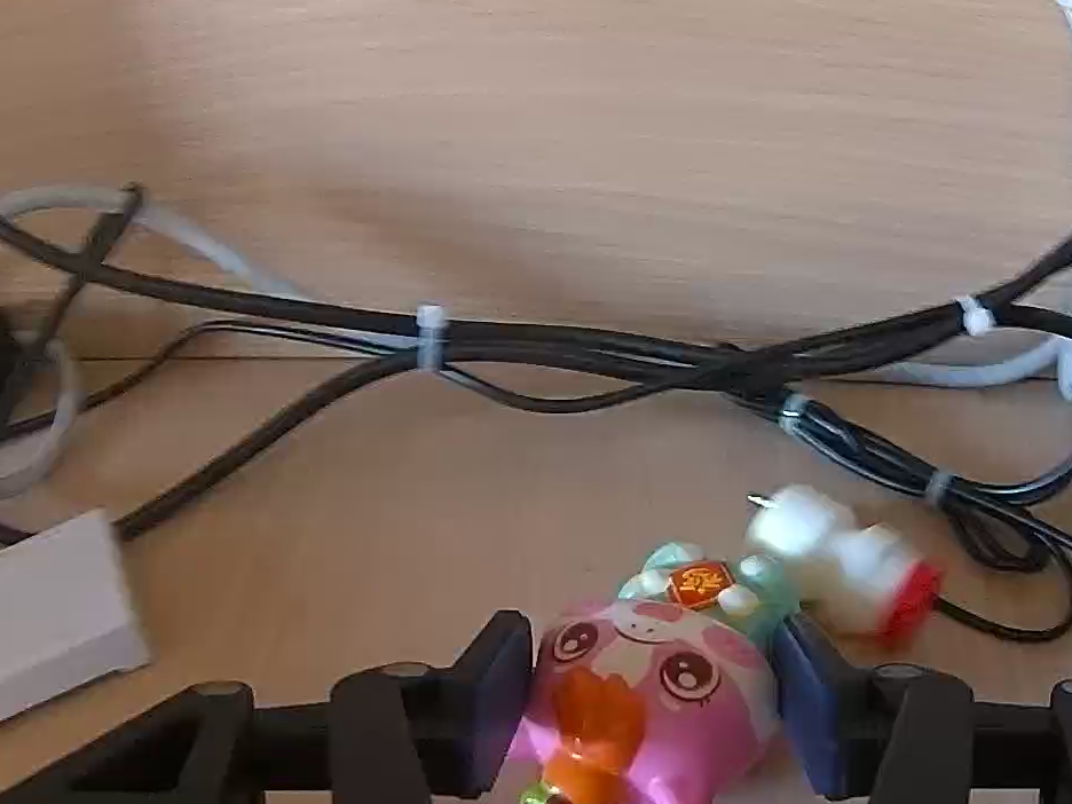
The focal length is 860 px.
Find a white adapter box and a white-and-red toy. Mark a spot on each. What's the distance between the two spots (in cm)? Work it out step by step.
White adapter box: pixel (7, 631), depth ≈ 16.4 cm
White-and-red toy: pixel (849, 564), depth ≈ 18.7 cm
Gap in the image plane ≈ 20.5 cm
Depth gap = 18.7 - 16.4 = 2.3 cm
Distance = √(gap in the image plane² + depth gap²) = √(20.5² + 2.3²) = 20.6 cm
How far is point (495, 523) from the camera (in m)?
0.225
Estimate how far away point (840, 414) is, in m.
0.259
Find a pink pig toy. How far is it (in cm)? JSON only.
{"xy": [655, 692], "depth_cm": 11.7}
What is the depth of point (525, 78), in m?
0.224
